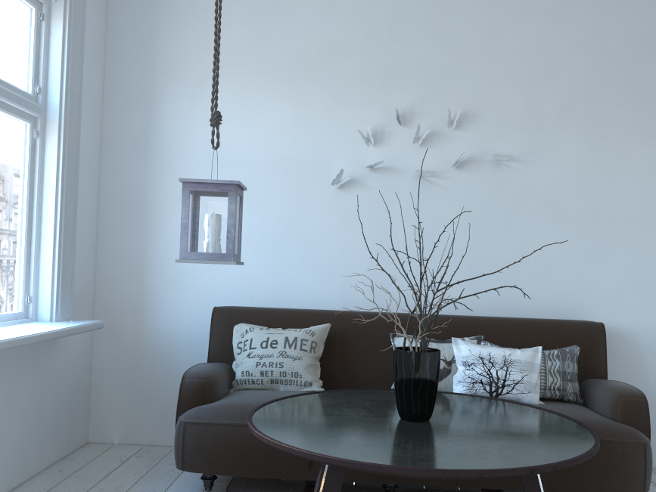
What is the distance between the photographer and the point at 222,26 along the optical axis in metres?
3.97

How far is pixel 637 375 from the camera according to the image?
376 centimetres

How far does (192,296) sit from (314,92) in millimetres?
1382

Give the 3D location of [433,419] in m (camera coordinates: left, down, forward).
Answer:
(-0.41, 0.67, 2.57)

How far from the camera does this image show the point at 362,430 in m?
2.36

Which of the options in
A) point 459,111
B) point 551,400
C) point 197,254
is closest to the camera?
point 197,254

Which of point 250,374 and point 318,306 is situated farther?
point 318,306

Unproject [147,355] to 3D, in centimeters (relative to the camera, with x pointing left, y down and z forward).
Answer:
(105, 64, 392)

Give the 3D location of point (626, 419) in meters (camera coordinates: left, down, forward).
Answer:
(-1.35, 0.79, 2.98)

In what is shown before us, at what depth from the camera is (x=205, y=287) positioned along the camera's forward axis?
3.92m

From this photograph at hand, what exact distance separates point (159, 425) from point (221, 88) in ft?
6.55

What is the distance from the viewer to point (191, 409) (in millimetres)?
3078

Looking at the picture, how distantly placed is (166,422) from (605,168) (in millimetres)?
2928

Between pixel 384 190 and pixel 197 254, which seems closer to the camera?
pixel 197 254

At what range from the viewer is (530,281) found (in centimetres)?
381

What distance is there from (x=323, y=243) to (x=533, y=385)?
141 cm

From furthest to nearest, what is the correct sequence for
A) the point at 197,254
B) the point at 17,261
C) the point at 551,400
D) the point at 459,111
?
the point at 459,111 → the point at 551,400 → the point at 17,261 → the point at 197,254

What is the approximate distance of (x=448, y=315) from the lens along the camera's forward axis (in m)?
3.65

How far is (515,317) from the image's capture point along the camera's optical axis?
364 centimetres

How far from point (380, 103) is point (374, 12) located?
1.75 ft

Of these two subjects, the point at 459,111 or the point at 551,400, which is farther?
the point at 459,111

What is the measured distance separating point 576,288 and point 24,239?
294 centimetres

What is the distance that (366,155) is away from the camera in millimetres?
3892
